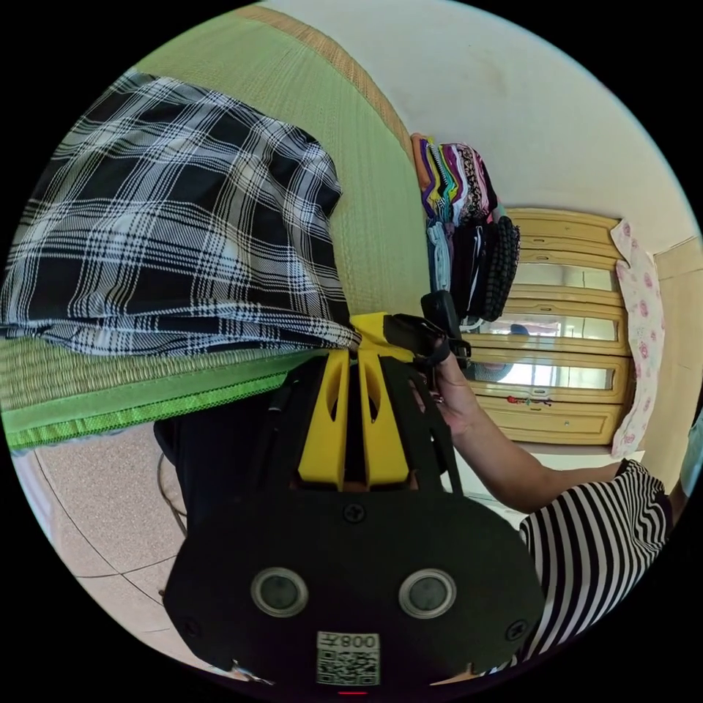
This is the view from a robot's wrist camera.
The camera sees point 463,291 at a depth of 33.8 in.
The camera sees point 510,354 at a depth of 61.9 in.
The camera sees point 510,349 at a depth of 61.6 in.
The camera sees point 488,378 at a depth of 67.0 in.
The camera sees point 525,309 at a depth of 56.9 in.
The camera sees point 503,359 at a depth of 63.5 in.
